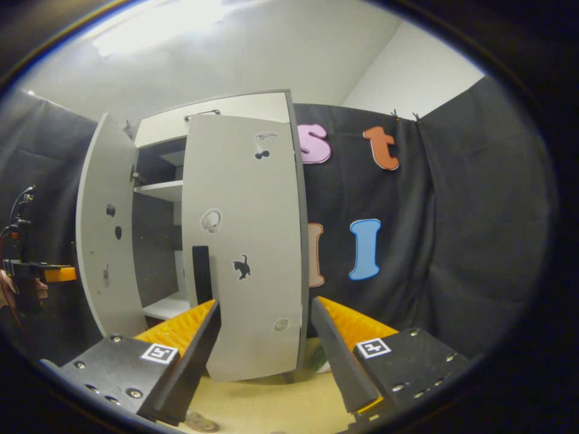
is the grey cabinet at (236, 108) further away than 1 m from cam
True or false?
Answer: false
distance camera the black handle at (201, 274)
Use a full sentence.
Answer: The black handle at (201, 274) lies at roughly 32.1 cm from the camera.
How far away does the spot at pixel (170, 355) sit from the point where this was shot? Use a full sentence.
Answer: In this image, the depth of the spot at pixel (170, 355) is roughly 5.2 cm.
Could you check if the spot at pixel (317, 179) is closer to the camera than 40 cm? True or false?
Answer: false
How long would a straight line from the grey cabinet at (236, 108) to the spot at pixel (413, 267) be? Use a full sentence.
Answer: Measured point to point, the grey cabinet at (236, 108) and the spot at pixel (413, 267) are 109.4 cm apart.
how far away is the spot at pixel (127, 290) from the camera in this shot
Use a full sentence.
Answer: Relative to the camera, the spot at pixel (127, 290) sits at a depth of 35.6 cm.
